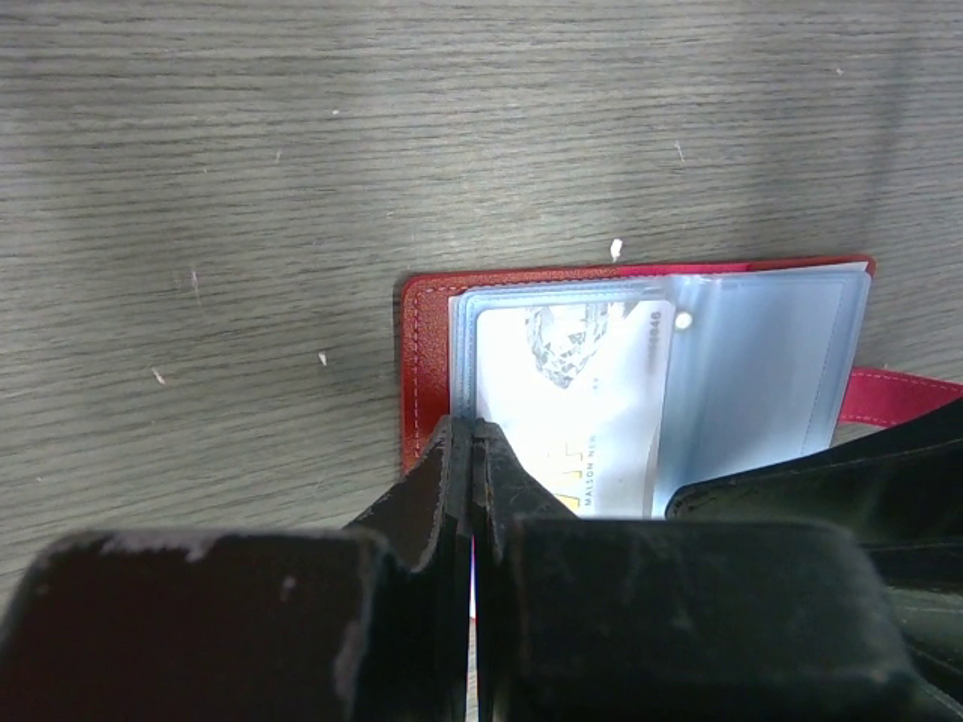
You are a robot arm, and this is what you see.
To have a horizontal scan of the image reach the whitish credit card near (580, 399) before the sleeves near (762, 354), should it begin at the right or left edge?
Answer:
Left.
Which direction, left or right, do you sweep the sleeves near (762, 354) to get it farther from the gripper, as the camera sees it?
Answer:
Right.
